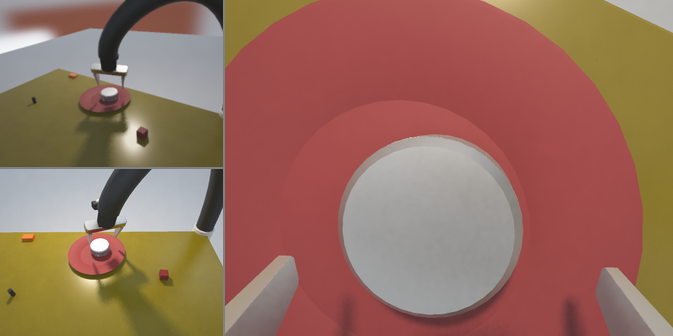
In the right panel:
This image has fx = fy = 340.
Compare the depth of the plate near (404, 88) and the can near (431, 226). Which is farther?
plate
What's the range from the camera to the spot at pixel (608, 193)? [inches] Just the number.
6.4
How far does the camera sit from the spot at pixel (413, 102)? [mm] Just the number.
177
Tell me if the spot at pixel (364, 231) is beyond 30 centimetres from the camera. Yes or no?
no
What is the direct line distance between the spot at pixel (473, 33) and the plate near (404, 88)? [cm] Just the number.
4.4
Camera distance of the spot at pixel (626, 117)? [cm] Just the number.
17.1
